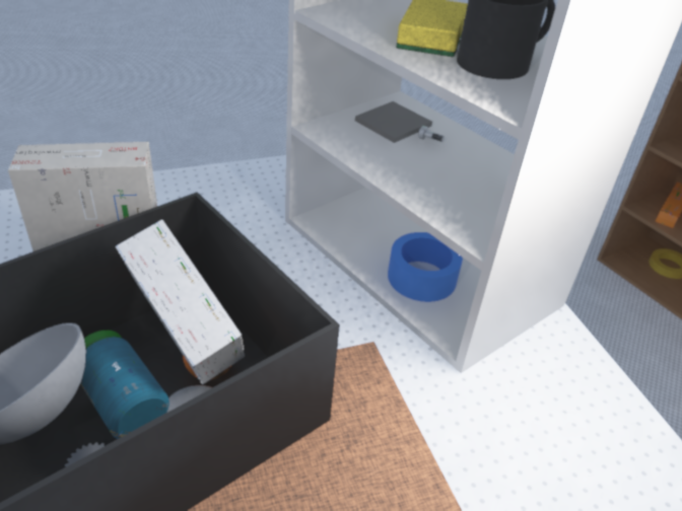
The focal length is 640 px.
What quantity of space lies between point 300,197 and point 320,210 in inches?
2.02

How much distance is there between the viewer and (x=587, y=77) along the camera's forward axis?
645mm

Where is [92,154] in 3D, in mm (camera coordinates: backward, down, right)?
(-804, -128, -316)

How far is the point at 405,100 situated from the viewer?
106.0cm

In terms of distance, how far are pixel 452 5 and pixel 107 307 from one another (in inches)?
23.46

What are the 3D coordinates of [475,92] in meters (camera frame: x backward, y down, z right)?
(-0.699, -0.175, 0.144)

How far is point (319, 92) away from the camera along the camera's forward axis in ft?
3.181

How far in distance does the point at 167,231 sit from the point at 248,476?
29.4 centimetres

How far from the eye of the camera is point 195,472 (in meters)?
0.658

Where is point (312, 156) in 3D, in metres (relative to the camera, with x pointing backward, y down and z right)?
(-1.035, -0.159, -0.047)

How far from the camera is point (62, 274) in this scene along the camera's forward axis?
77.4 cm

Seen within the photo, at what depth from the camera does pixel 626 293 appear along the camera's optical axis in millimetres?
1955

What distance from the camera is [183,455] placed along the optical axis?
62.7cm

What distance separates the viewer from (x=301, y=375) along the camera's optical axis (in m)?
0.691

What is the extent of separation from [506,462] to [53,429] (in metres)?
0.538

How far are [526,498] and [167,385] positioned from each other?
17.62 inches

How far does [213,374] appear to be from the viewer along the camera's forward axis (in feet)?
2.493

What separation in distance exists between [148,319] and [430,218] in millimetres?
415

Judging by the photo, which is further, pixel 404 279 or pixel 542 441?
pixel 404 279

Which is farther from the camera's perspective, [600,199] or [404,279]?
[404,279]
